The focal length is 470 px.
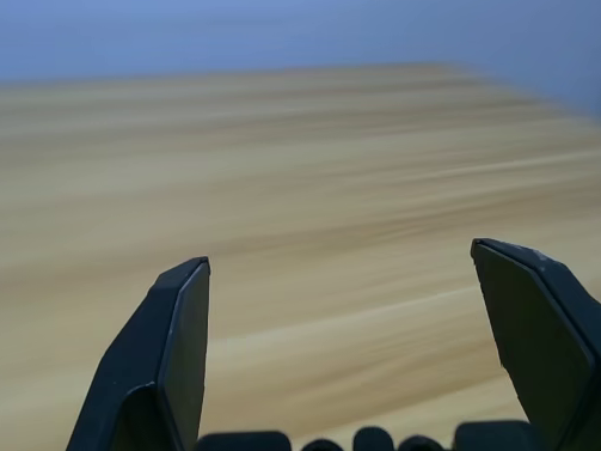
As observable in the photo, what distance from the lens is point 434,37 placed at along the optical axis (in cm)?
94.1

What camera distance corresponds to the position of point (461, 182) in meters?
0.605

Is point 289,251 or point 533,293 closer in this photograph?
point 533,293

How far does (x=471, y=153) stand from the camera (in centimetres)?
68.0

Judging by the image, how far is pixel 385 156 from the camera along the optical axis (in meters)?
0.646

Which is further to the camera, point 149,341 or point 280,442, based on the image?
point 149,341

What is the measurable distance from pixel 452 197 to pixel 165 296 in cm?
52.0

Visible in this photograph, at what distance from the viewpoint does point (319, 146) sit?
0.653m

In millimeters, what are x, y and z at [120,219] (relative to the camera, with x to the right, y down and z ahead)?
(-182, -6, 471)

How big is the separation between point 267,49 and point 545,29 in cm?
59.3

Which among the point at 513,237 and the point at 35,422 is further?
the point at 513,237

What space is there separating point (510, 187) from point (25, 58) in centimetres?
72.8

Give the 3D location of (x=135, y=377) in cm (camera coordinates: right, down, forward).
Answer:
(-2.7, 2.5, 7.6)

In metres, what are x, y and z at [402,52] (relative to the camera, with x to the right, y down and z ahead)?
(0.197, -0.337, 0.936)

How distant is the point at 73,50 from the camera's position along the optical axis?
73.8 cm

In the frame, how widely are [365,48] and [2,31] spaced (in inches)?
23.83

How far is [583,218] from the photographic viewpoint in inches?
21.96

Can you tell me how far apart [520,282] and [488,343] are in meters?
0.304

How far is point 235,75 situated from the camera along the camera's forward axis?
34.27 inches

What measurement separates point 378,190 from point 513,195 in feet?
0.564

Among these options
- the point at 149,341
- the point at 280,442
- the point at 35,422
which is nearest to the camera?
the point at 280,442

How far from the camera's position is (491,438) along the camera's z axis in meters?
0.060

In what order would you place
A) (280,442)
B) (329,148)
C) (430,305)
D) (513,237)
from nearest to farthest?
(280,442)
(430,305)
(513,237)
(329,148)
